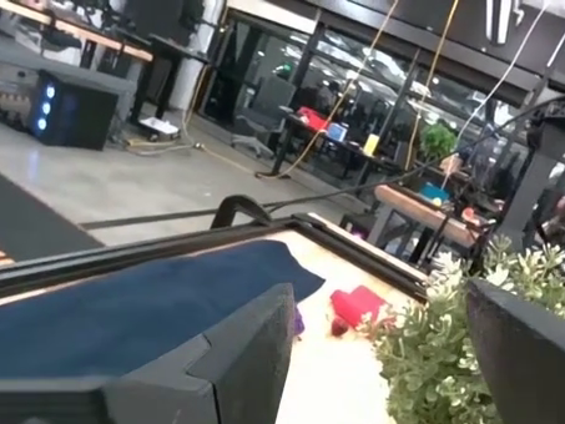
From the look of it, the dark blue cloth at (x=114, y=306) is 36.6 centimetres from the camera.
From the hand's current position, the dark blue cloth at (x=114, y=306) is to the left.
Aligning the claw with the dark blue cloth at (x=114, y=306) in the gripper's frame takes 21.8 centimetres left and 13.6 centimetres down.
